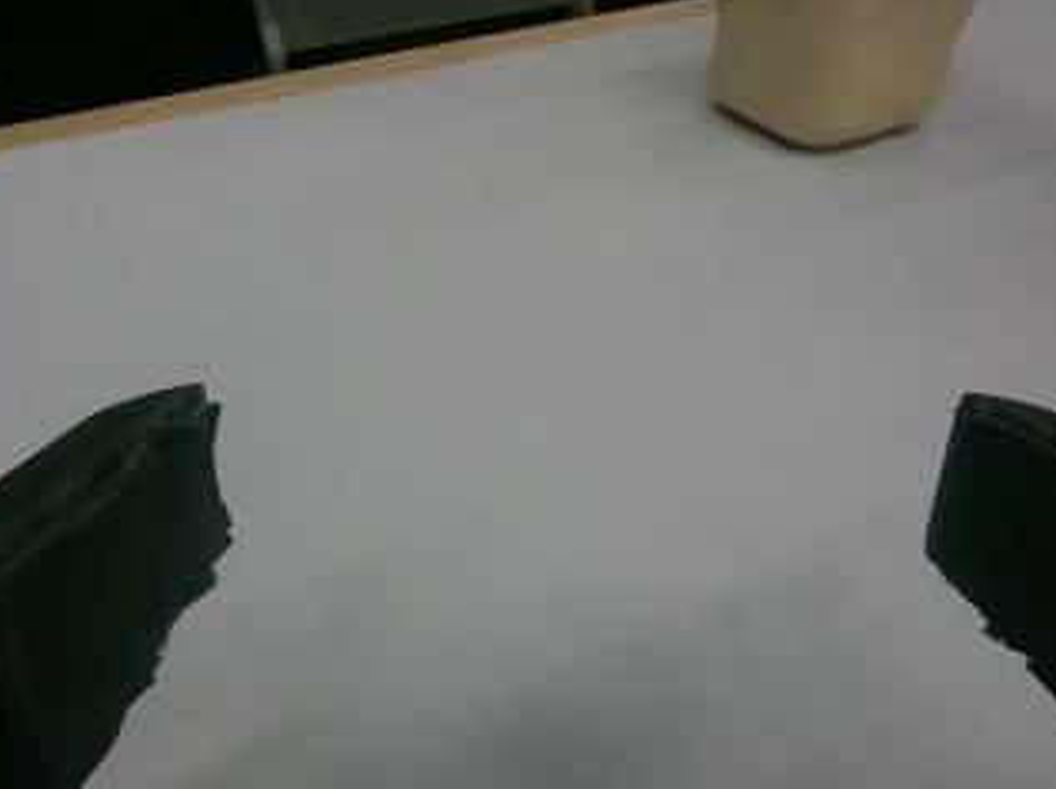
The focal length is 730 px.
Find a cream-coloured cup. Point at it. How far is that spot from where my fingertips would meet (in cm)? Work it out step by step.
Where the fingertips would meet: at (568, 438), depth ≈ 11.4 cm
Cream-coloured cup: at (831, 58), depth ≈ 28.1 cm
Ahead = object depth − fingertip depth = 28.1 − 11.4 = 16.7 cm
Right of the fingertips ≈ 11.7 cm
Down from the fingertips ≈ -13.8 cm
Distance = √(ahead² + right² + down²) = √(16.7² + 11.7² + (-13.8)²) = 24.6 cm
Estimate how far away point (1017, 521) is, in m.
0.08
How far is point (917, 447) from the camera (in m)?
0.19
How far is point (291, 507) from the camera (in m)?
0.18
